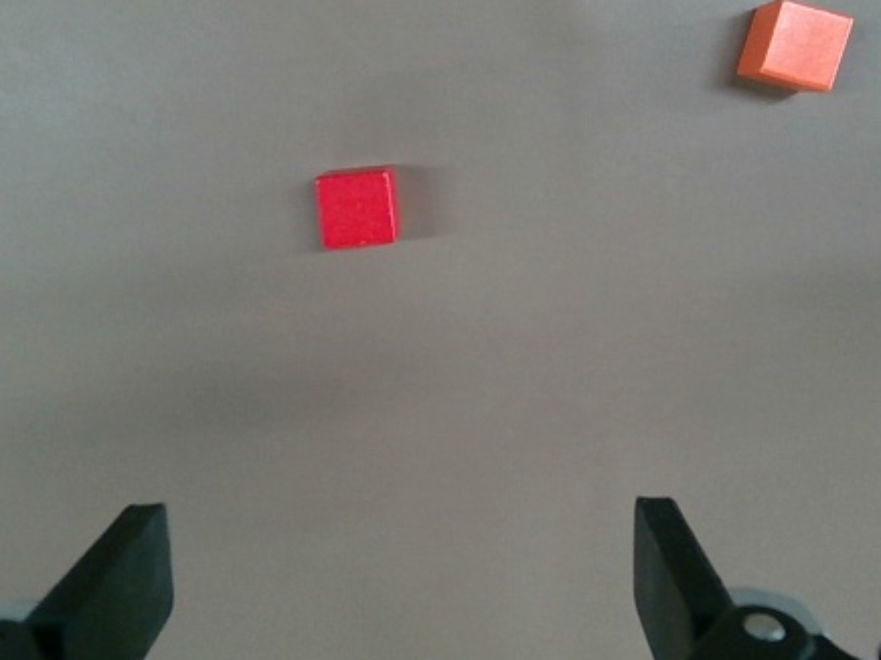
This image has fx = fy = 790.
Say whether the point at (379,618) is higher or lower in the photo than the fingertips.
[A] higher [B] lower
[B] lower
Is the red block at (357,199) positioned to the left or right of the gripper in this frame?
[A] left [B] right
[A] left
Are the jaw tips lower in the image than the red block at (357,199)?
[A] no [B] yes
[B] yes
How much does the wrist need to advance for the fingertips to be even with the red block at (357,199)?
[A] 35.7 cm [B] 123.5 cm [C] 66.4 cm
[A] 35.7 cm
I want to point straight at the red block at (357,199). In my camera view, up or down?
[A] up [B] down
[A] up
